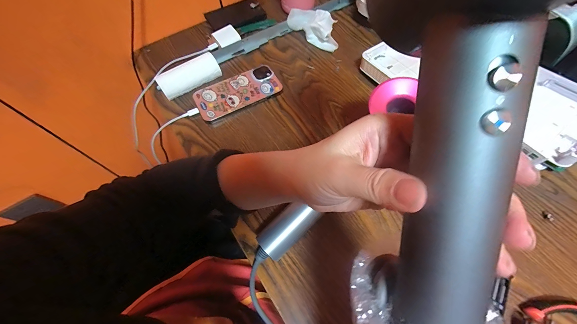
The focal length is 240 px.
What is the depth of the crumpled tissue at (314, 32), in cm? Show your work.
Edges: (289, 13), (338, 46)
Real span across the line of sight: about 11.8 cm
Span in the image = sqrt((338 - 289)^2 + (46 - 13)^2) = 59 px
Distance from the camera = focal length * real span / span in the image = 240 * 11.8 / 59 = 48.0 cm
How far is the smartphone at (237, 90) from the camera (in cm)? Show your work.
Edges: (197, 109), (276, 76)
Real span across the line of sight: about 14.8 cm
Span in the image = sqrt((276 - 197)^2 + (109 - 76)^2) = 86 px
Distance from the camera = focal length * real span / span in the image = 240 * 14.8 / 86 = 41.3 cm
